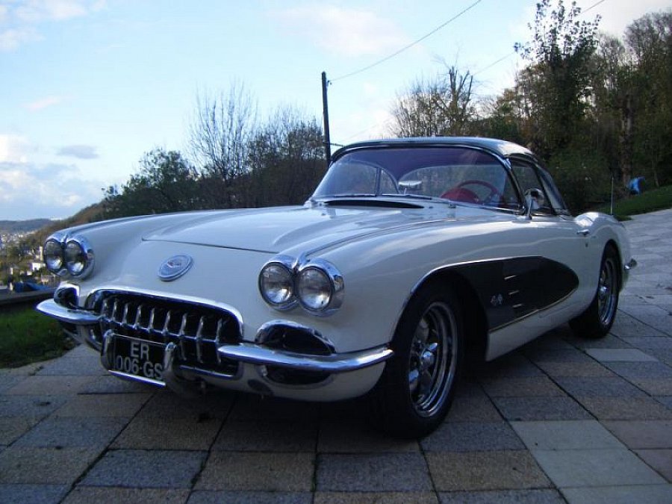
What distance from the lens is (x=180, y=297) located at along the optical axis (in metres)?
2.39

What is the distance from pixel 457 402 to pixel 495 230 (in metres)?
0.93

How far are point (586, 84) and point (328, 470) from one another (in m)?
16.9

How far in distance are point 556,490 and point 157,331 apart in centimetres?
167

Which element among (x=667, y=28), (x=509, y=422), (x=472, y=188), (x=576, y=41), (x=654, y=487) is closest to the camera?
(x=654, y=487)

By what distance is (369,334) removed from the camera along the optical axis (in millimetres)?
2221

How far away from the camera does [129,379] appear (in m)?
2.54

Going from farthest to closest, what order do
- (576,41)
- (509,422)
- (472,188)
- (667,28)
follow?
(667,28)
(576,41)
(472,188)
(509,422)

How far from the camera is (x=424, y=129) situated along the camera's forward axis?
25922 mm

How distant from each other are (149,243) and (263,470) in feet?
4.04

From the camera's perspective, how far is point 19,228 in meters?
31.4

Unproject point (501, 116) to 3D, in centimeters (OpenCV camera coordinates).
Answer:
(862, -704, 3064)

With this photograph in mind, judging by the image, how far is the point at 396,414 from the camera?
8.00ft

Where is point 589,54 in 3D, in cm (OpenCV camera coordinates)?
(697, -544, 1617)

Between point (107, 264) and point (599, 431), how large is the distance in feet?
8.14

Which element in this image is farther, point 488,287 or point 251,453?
point 488,287

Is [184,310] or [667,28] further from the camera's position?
[667,28]

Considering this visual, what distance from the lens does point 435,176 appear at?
3643 mm

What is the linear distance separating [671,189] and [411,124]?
38.0ft

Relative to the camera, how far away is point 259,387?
2.26 metres

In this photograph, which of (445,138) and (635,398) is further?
(445,138)

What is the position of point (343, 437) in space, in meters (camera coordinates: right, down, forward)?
(0.03, 0.82, 2.62)

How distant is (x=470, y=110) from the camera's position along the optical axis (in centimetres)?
2839
